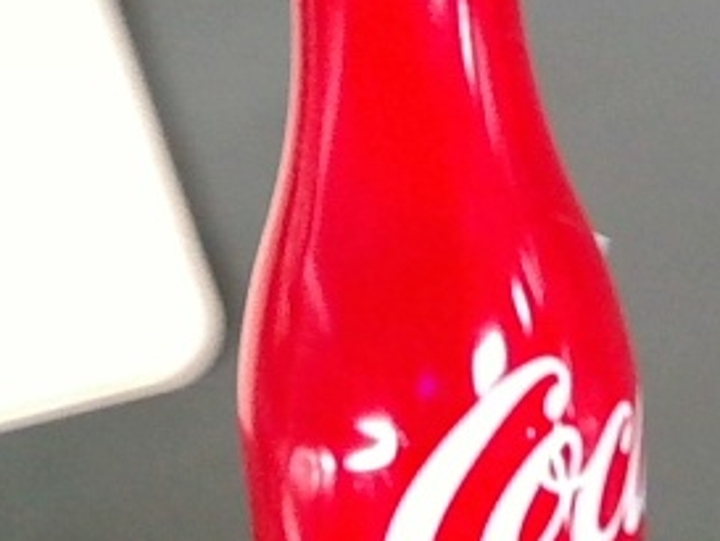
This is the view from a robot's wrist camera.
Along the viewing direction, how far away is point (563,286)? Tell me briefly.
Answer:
About 11.3 cm from the camera.
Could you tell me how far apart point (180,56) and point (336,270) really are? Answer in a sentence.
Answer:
I'd say 34.2 cm.
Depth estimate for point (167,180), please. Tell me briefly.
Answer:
44.9 cm.
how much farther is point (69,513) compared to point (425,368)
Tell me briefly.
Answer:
Looks like 39.3 cm.
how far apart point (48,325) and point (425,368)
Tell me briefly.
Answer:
Roughly 39.0 cm in a straight line.
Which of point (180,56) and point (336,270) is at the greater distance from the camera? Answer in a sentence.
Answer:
Point (180,56), it's more distant.
